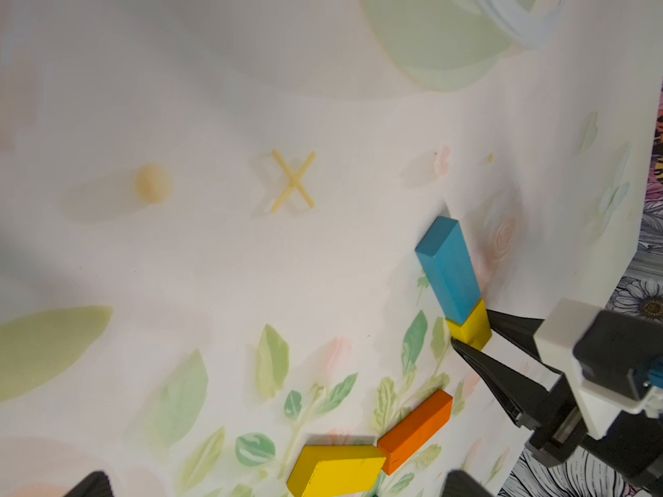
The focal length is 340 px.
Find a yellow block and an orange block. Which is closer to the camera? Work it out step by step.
Yellow block: at (335, 470), depth ≈ 23.1 cm
Orange block: at (413, 431), depth ≈ 28.6 cm
Depths: 23.1 < 28.6
Answer: yellow block
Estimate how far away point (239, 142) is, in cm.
13.0
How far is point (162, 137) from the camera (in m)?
0.115
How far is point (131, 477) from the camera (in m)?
0.155
